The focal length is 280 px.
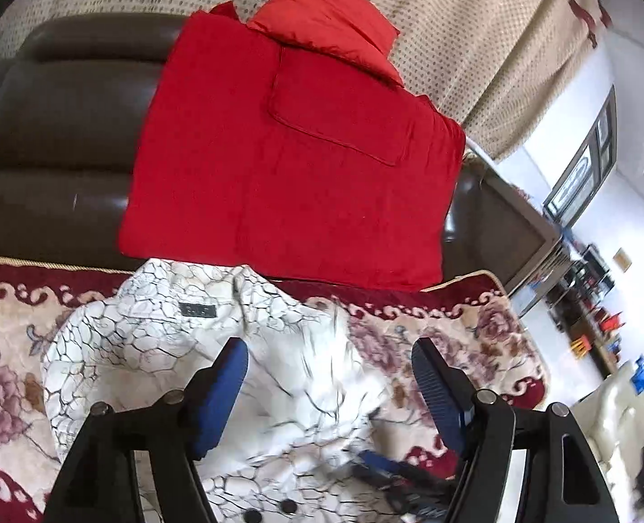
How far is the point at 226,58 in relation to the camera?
41.3 cm

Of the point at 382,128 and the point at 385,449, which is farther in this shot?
the point at 382,128

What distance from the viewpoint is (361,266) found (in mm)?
668

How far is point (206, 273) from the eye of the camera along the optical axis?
46.8cm

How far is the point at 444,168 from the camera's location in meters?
0.749

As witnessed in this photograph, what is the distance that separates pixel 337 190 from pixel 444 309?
48.4cm

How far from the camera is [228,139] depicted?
0.466 m

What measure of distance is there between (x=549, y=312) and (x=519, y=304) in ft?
8.543

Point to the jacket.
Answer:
(157,342)

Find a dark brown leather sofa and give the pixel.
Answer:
(58,130)

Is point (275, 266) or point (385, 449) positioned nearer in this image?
point (385, 449)

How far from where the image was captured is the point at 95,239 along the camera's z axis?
36.4 cm

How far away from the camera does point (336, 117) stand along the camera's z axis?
555 millimetres

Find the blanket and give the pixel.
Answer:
[441,342]

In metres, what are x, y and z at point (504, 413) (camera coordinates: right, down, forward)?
(0.052, 0.043, 0.058)

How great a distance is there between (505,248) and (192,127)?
1143 millimetres

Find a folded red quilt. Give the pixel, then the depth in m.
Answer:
[293,162], 0.543 m

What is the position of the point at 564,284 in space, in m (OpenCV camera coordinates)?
(3.144, 0.268, 2.584)

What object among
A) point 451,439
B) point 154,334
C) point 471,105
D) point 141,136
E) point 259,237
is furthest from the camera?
point 471,105

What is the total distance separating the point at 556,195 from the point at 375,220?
2.768 meters

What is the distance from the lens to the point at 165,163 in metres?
0.408
